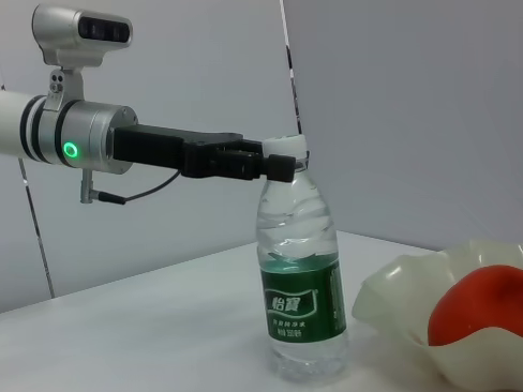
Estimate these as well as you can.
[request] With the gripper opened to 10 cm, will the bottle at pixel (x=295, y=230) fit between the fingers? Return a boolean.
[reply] True
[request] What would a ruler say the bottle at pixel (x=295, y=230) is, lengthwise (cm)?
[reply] 18.3
